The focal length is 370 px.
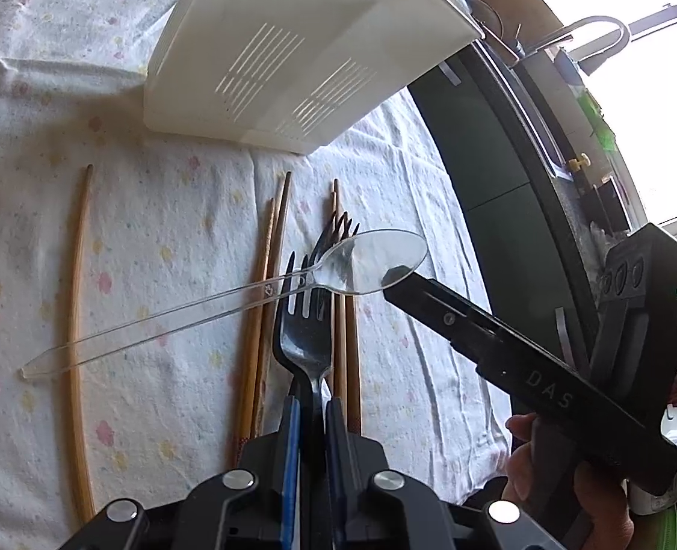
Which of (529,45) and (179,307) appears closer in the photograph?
(179,307)

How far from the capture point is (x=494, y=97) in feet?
2.000

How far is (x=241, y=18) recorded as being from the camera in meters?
0.133

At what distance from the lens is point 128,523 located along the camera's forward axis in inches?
2.10

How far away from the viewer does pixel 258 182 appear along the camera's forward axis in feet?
0.757

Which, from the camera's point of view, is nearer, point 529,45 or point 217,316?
point 217,316

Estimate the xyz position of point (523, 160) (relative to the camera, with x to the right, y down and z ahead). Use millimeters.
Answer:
(343, -220, 606)

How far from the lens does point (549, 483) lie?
0.143 metres

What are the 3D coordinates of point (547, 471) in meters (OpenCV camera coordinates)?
(0.109, 0.094, 0.146)

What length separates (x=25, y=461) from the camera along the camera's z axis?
0.097 meters

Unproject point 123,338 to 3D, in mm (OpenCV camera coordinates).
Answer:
(-99, 27, 148)

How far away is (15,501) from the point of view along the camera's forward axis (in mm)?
86

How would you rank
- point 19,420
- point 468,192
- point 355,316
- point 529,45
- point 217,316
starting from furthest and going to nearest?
1. point 529,45
2. point 468,192
3. point 355,316
4. point 217,316
5. point 19,420

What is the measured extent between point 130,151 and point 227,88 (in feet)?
0.213

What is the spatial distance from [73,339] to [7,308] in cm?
3.6

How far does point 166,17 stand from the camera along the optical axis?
228mm

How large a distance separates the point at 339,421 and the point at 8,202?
181mm

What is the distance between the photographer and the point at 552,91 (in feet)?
3.170

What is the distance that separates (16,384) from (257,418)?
0.120 meters

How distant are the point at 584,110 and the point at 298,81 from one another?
1176 millimetres

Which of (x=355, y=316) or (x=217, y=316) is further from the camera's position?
(x=355, y=316)

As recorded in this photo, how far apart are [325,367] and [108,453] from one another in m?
0.104

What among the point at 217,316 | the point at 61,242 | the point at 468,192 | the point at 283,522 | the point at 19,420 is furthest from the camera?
the point at 468,192
